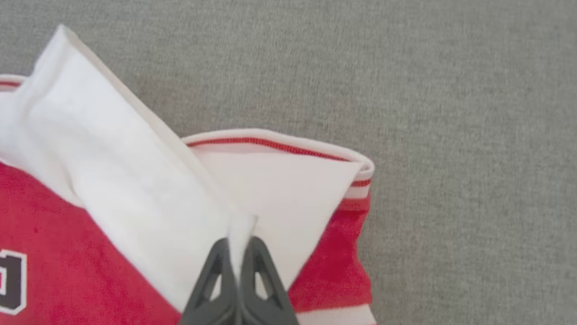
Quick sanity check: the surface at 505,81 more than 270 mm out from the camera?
no
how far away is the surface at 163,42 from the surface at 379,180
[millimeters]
125 mm
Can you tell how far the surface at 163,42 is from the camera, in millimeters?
205 mm
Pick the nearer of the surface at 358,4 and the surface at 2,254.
the surface at 2,254
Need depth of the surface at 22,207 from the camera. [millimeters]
164 mm
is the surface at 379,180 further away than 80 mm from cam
yes
